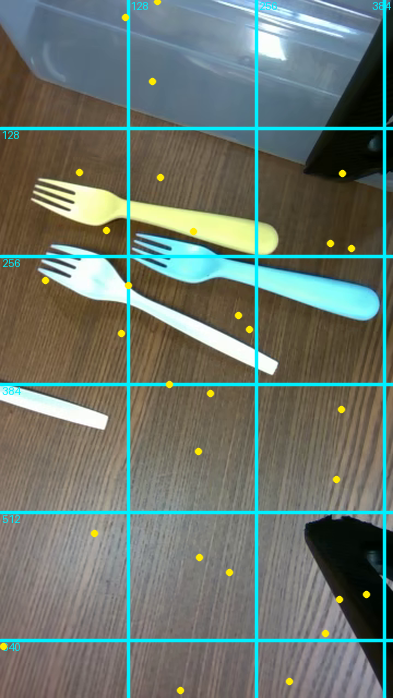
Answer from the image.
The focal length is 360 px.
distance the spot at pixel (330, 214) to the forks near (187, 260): 101 millimetres
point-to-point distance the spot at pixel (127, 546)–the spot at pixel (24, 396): 112 millimetres
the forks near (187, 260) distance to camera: 228 millimetres
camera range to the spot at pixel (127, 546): 212 millimetres
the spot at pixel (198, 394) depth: 222 millimetres
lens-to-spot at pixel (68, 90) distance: 250 millimetres
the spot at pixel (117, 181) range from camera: 241 millimetres
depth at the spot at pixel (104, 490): 217 millimetres
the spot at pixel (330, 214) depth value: 235 millimetres
